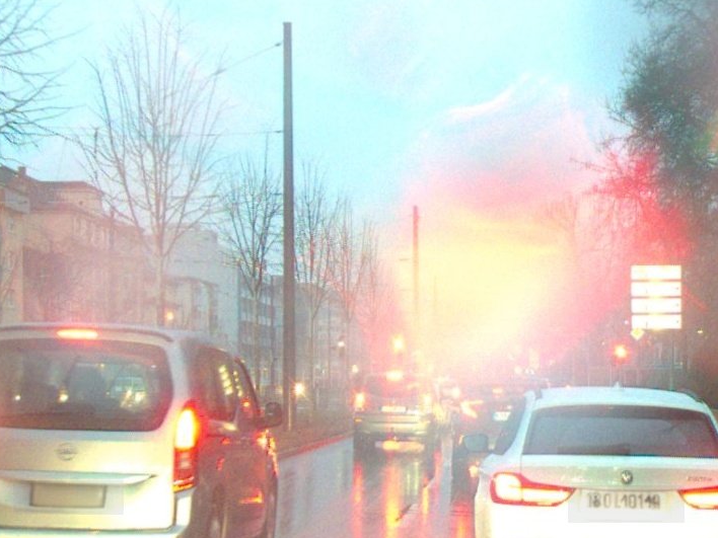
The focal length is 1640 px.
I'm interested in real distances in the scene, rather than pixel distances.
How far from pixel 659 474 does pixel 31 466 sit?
396 centimetres

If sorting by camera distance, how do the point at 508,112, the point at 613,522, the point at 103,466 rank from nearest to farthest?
the point at 613,522
the point at 103,466
the point at 508,112

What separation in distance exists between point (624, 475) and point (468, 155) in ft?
162

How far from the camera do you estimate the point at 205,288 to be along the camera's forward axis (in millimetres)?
10690

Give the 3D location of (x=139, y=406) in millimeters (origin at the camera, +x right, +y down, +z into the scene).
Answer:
(-1384, 838, 10608)

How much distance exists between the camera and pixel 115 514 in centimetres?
1054

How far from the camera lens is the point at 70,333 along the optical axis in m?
10.8

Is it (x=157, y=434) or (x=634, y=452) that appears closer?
(x=634, y=452)

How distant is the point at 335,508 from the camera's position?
10.3 meters

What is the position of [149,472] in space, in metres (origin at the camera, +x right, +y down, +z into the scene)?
(-1.32, 1.23, 10.54)

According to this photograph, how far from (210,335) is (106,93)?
56.6ft

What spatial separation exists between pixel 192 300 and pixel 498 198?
1909 inches

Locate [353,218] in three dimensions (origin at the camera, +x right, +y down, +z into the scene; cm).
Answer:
(-15, -167, 5792)

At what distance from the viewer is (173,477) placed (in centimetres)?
1058

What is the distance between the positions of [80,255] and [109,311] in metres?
0.42

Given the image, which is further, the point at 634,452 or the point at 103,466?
the point at 103,466

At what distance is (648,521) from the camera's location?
9.60 m

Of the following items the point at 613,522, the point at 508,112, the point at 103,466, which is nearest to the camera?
the point at 613,522

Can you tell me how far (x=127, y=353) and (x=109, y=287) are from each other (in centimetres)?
42

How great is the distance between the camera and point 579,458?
964cm

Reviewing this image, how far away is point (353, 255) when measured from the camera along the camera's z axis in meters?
57.5

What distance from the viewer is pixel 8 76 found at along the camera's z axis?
1712 centimetres
